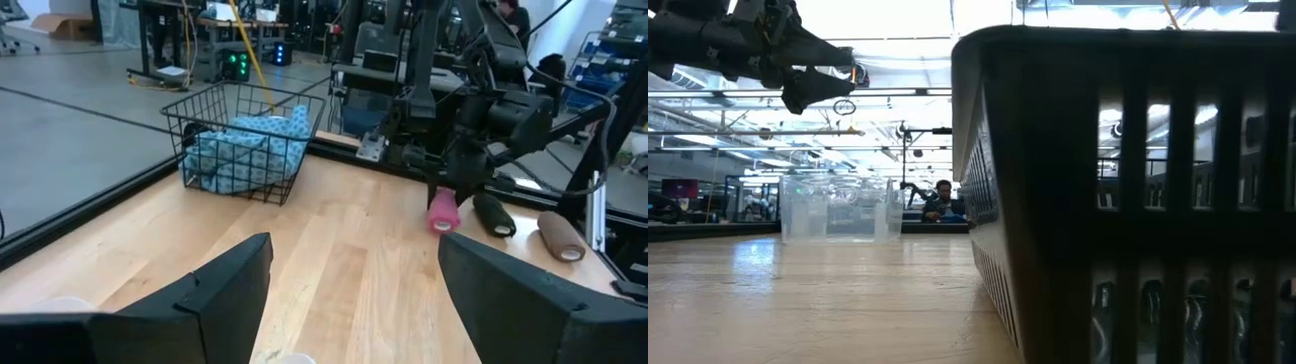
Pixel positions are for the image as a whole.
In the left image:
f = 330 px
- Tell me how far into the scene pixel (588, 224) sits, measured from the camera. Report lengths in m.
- About 0.585 m.
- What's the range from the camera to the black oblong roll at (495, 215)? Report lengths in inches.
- About 21.5 in.
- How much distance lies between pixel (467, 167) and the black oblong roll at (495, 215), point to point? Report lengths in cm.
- About 12.6 cm.
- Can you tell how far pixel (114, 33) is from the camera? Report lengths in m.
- About 4.949 m.
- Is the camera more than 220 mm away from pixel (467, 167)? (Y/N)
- Y.
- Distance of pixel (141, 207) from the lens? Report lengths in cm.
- About 45.5 cm.
